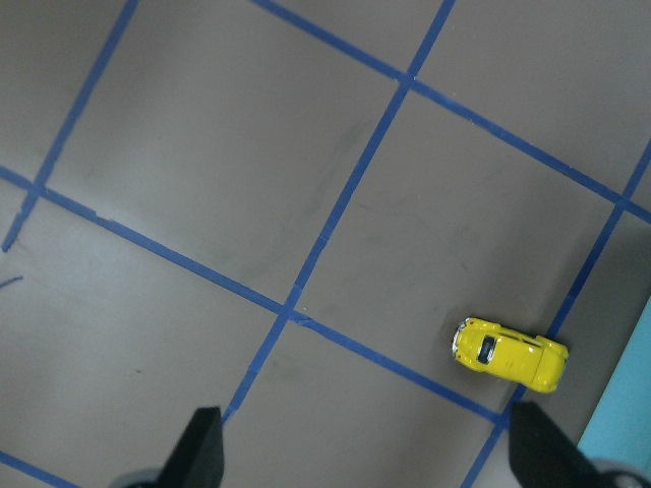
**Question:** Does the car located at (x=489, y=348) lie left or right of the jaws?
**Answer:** Right.

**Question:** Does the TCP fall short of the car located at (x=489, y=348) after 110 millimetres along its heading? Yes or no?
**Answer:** Yes.

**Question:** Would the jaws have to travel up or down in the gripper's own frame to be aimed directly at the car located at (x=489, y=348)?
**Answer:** Down.

